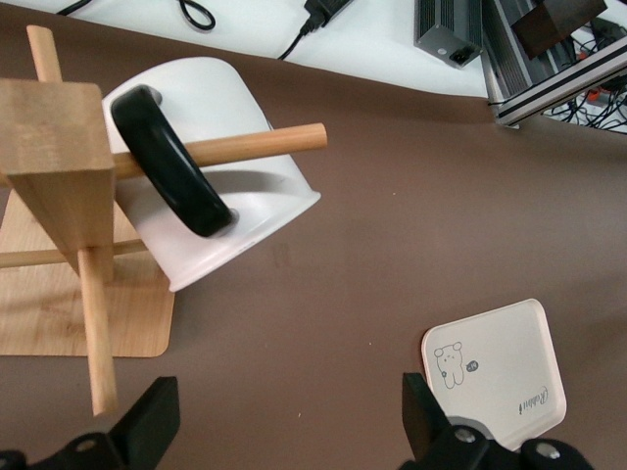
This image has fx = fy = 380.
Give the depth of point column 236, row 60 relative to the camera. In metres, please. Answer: 0.514 metres
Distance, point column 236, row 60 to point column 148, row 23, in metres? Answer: 0.114 metres
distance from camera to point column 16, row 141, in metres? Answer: 0.096 metres
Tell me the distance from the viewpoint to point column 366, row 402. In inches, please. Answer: 19.9 inches
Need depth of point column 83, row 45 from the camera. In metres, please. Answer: 0.426 metres
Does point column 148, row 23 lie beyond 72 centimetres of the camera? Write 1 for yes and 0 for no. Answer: 0
